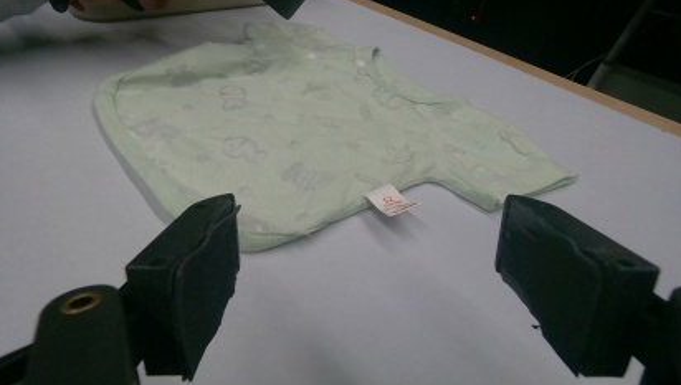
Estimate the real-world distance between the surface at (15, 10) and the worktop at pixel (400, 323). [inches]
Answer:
Best guess: 14.7in.
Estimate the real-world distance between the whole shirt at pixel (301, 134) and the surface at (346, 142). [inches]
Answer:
Best guess: 1.2in.
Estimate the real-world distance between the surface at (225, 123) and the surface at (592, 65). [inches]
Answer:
Best guess: 66.4in.
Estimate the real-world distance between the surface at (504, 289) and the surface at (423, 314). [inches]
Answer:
Best guess: 1.8in.
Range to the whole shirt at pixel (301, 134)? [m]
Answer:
0.241m or so.
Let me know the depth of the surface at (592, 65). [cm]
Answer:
It's 144.2cm away.
